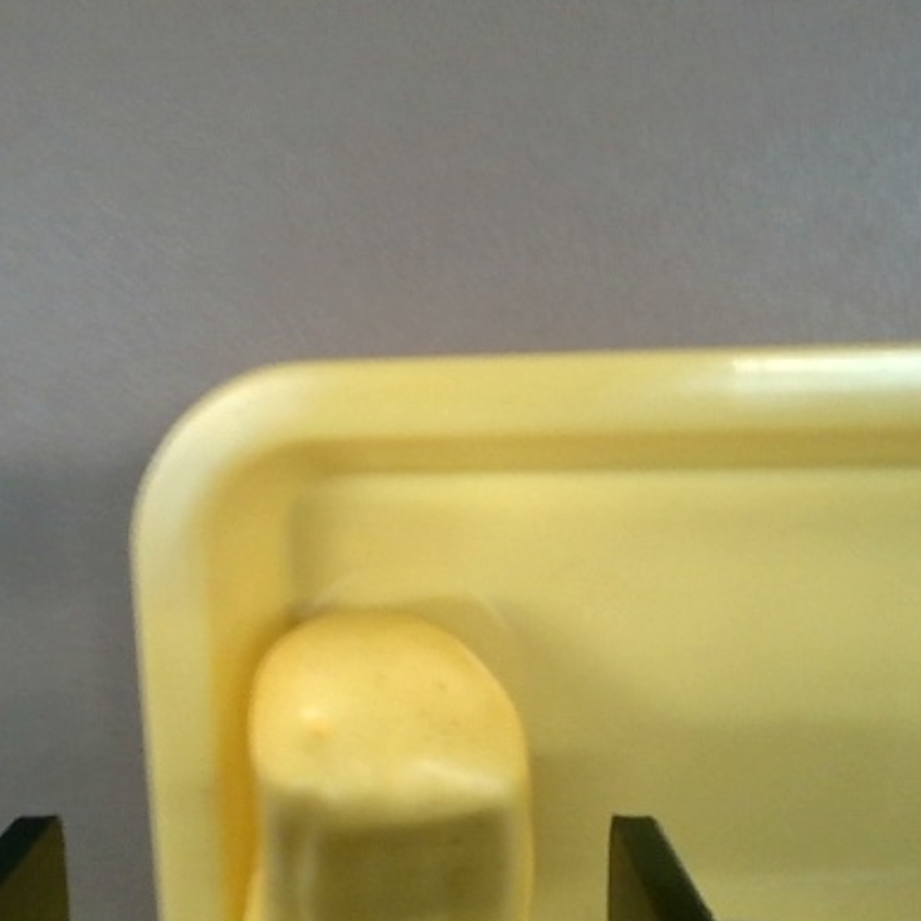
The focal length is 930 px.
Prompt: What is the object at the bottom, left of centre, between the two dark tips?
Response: It is a smooth yellow object with a rounded top, but exactly what it is isn't clear.

Prompt: What is the remaining forward travel for the fingers to reach the point located at (393, 841)?
Response: 1.4 cm

Prompt: If I want the fingers aimed exactly at the point located at (393, 841), how do I shift them without going forward?
Response: 1.0 cm right, 0.0 cm up

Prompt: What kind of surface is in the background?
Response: A plain grey surface

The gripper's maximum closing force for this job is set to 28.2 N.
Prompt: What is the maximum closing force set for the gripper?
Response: 28.2 N

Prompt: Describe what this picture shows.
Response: A blurry close-up shows the corner of a yellow tray on a grey surface, with a rounded yellow object inside it and two dark gripper tips at the bottom edge.

